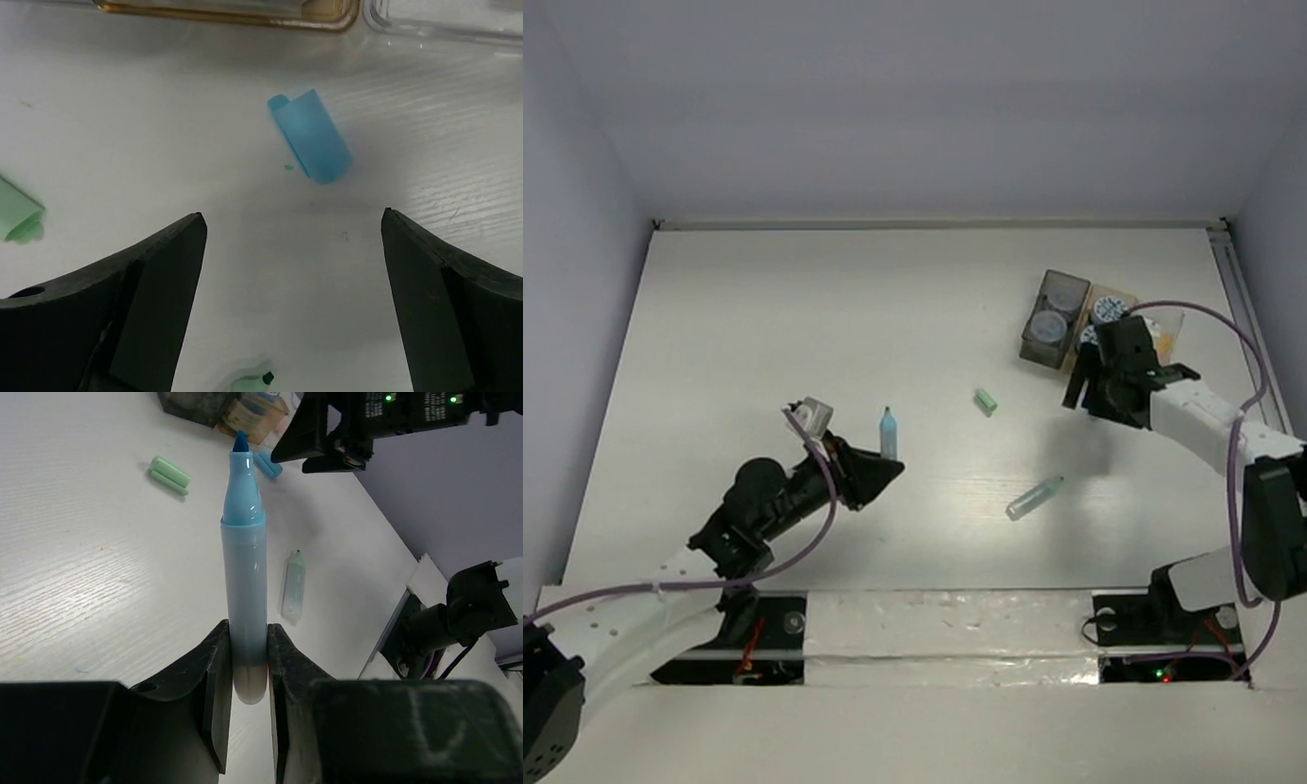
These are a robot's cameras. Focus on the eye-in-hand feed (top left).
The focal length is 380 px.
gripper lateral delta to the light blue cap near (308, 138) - Right by 0.3 inches
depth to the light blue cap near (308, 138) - 6.4 inches
